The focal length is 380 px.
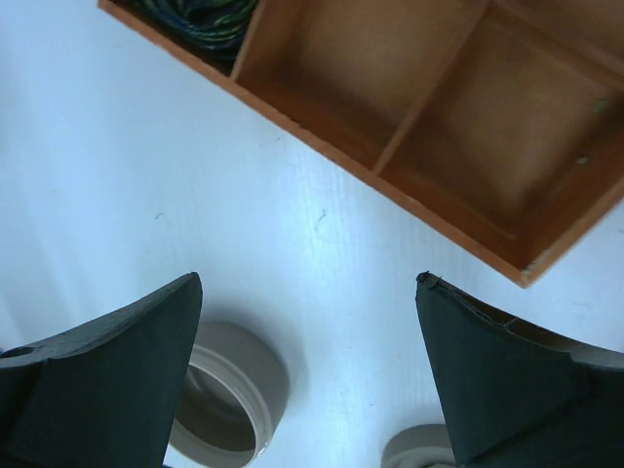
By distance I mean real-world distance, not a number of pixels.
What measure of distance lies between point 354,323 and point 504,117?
0.16 metres

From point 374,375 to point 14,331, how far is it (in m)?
0.43

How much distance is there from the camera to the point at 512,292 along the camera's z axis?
0.22 meters

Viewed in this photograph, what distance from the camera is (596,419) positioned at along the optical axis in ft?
0.19

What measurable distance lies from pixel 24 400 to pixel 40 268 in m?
0.40

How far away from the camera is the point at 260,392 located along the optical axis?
274mm

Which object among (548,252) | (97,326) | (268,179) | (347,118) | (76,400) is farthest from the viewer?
(268,179)

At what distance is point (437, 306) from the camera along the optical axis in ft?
0.41

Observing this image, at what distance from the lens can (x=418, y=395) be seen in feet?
0.90

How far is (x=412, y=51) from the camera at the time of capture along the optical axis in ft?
0.63

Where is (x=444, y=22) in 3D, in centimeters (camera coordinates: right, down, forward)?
(6.4, -10.3, 18.3)

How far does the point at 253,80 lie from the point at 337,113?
0.05 m

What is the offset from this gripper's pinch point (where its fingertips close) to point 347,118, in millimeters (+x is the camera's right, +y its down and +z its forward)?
(22, -83, 66)

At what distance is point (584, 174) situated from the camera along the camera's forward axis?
18.2 centimetres

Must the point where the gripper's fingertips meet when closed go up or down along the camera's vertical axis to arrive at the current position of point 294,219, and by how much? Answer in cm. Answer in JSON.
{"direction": "up", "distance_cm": 2.7}

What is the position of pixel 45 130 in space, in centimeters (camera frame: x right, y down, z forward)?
(-22.1, -8.7, 31.2)

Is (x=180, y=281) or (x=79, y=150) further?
(x=79, y=150)

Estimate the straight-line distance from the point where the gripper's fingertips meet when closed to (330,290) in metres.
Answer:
0.12

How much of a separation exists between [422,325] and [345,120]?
12.6 cm

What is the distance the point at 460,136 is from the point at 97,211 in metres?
0.29

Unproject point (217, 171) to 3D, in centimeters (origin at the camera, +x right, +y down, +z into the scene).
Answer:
(-6.6, -4.5, 26.7)

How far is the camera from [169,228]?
0.30 meters

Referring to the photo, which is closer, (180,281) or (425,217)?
(180,281)

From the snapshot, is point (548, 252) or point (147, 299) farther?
point (548, 252)

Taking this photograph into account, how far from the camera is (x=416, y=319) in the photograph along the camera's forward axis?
253 millimetres

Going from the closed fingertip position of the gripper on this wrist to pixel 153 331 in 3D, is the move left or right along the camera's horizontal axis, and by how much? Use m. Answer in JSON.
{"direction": "left", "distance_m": 0.041}

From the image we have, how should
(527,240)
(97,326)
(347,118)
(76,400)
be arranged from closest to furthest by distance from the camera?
(76,400) < (97,326) < (527,240) < (347,118)
